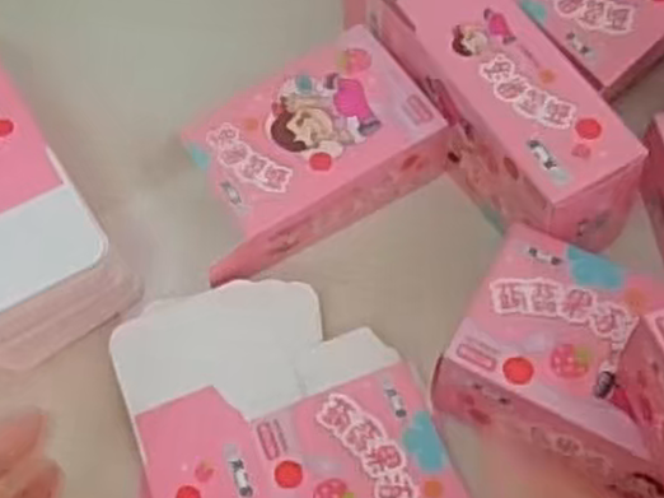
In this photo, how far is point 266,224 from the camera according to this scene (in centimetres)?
42.4

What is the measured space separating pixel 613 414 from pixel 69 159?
27.6cm

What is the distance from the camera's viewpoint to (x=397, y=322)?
0.438 meters

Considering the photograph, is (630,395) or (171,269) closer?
(630,395)

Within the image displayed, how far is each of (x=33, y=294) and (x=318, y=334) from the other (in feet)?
0.389

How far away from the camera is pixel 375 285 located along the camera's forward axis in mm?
452

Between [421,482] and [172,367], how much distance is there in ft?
0.369

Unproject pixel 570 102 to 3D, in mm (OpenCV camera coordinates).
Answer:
(98, -60, 407)

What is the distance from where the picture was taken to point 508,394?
37.9 centimetres

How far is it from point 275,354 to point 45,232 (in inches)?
4.23

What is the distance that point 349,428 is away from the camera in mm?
408

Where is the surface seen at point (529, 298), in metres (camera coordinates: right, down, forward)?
(0.077, 0.019, 0.394)

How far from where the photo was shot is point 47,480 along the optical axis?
0.354 meters

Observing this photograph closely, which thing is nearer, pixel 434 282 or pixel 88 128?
pixel 434 282

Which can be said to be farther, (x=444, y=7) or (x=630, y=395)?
(x=444, y=7)

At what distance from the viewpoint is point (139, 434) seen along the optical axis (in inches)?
16.25

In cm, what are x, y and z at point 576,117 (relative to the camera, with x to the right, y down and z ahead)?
(10.0, -5.3, 40.2)

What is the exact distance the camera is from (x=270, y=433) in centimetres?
40.8

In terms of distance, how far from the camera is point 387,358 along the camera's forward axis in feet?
1.385

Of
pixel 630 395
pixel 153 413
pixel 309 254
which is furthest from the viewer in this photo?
pixel 309 254

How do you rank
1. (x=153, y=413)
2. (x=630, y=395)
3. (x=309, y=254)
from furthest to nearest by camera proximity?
(x=309, y=254) > (x=153, y=413) > (x=630, y=395)

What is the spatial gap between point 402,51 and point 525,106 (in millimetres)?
70

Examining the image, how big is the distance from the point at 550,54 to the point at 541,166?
0.055 metres
